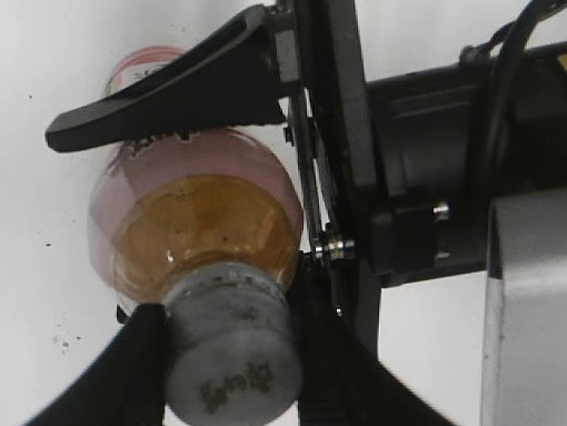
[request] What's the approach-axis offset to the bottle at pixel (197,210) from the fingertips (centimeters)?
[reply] 2.2 cm
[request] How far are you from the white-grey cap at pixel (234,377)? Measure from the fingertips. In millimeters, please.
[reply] 17 mm
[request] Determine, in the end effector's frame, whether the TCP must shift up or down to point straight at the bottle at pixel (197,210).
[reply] up
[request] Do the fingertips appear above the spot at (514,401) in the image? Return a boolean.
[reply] true
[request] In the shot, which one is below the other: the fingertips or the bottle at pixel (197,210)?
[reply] the fingertips
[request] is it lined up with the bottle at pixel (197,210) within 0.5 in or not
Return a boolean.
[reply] false
